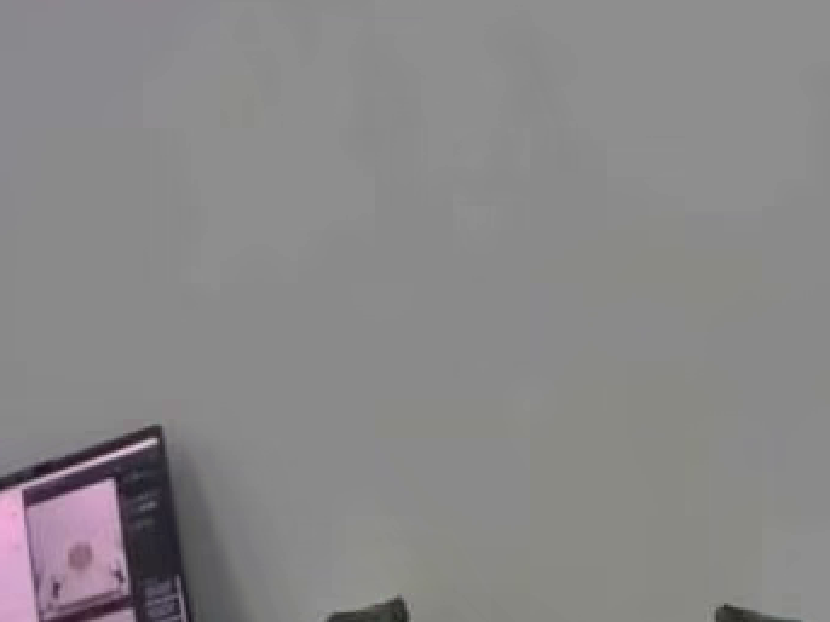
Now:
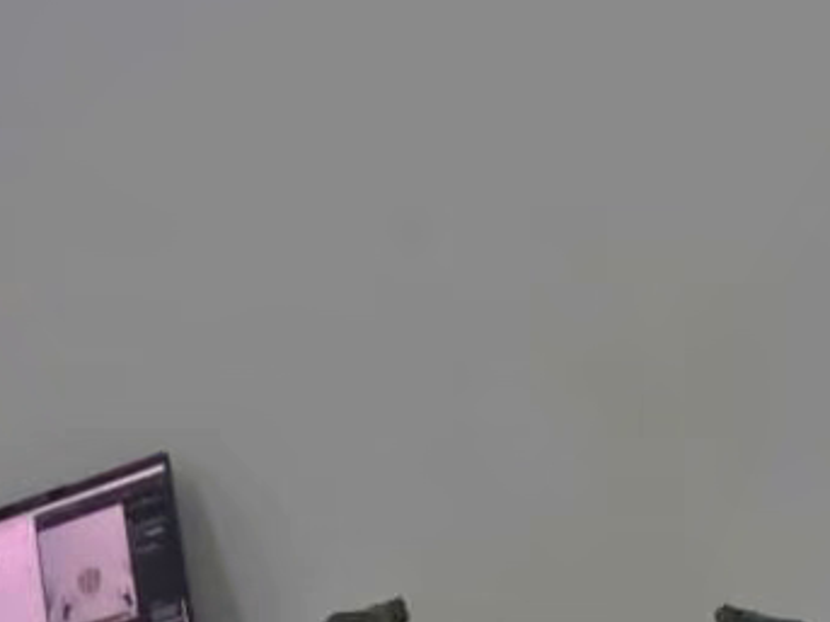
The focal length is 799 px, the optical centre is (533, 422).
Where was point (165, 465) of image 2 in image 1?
[158, 438]
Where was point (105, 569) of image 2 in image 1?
[96, 546]
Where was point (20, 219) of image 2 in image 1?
[6, 181]
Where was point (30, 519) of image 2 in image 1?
[17, 494]
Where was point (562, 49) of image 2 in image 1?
[575, 5]
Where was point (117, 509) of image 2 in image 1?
[109, 483]
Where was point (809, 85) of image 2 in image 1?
out of view
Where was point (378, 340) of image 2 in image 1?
[381, 309]
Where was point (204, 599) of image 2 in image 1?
[200, 576]
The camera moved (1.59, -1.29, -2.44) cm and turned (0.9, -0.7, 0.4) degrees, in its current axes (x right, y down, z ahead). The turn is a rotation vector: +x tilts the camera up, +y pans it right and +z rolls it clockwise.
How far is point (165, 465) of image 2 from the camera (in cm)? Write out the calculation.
Match in image 1: (158, 438)
Lens distortion: small
Corrected for the turn = (158, 438) rotated by (-0.9, 0.7, -0.4) degrees = (170, 453)
Parallax in y = 453 - 465 = -12 px
Pixels from centre = 453 - 422 = 31 px
Depth = (focal length * move down - pixels from centre * move ahead) / parallax = (799 * (-1.29) - 31 * (-2.44)) / (-12) = (-1030.71 - (-75.64)) / (-12) = -955.07 / (-12) = 79.6 cm
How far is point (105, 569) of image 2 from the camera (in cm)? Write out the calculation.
Match in image 1: (96, 546)
Lens distortion: small
Corrected for the turn = (96, 546) rotated by (-0.9, 0.7, -0.4) degrees = (108, 561)
Parallax in y = 561 - 569 = -8 px, too small to triangulate
Depth ≈ 79.6 cm
